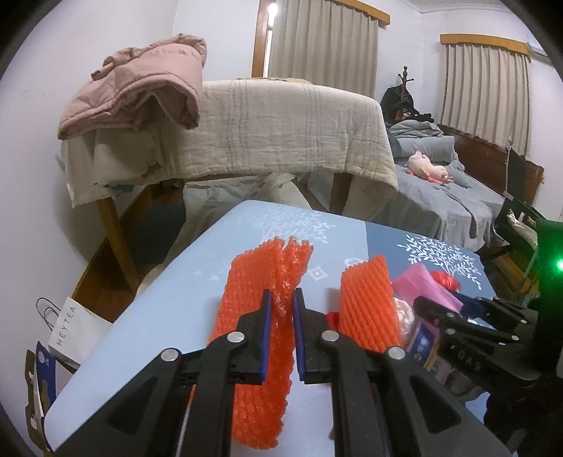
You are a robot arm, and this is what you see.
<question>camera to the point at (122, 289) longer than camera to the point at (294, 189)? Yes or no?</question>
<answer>No</answer>
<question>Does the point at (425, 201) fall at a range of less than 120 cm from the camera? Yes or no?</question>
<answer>Yes</answer>
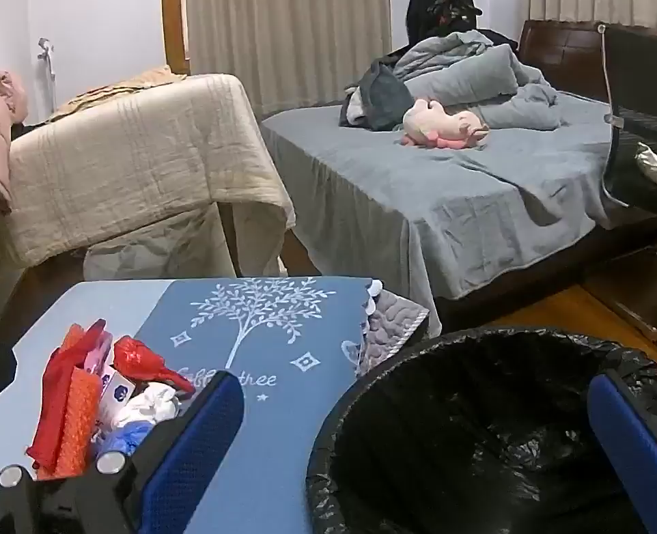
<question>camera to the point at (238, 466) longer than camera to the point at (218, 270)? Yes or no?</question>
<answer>No</answer>
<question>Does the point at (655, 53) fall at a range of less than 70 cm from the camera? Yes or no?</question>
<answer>No</answer>
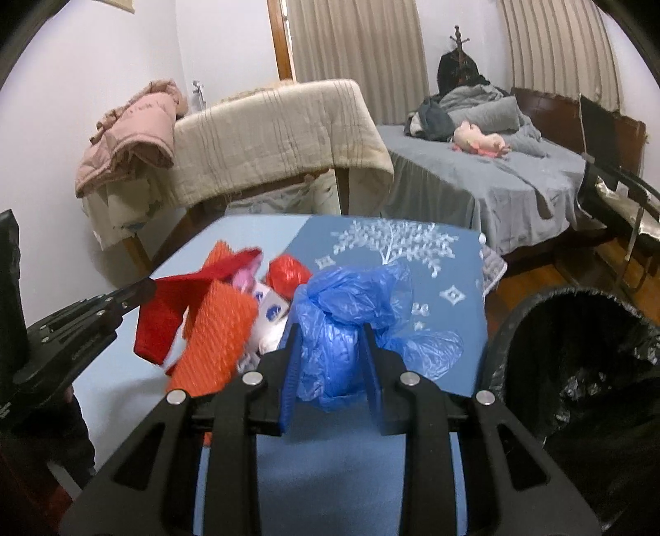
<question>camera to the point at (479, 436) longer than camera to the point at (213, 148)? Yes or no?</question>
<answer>No</answer>
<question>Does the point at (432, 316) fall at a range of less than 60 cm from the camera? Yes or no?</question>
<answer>Yes</answer>
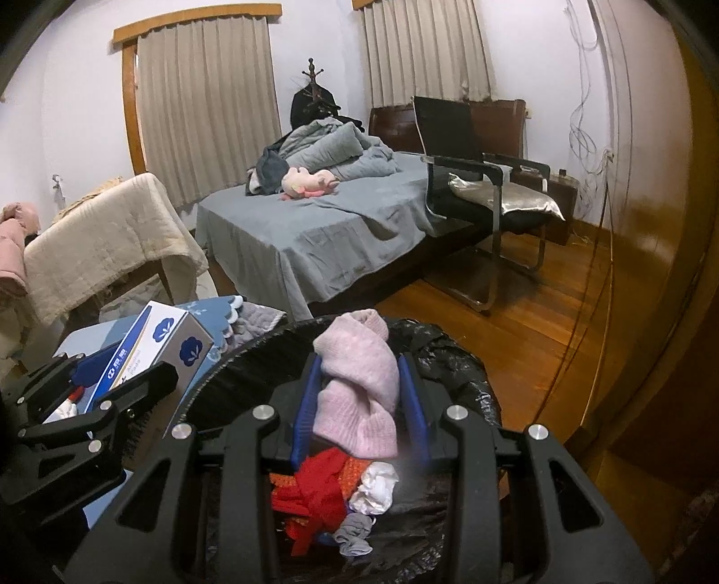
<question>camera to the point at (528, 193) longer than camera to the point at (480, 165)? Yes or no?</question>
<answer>Yes</answer>
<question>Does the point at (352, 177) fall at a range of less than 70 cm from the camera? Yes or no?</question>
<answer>No</answer>
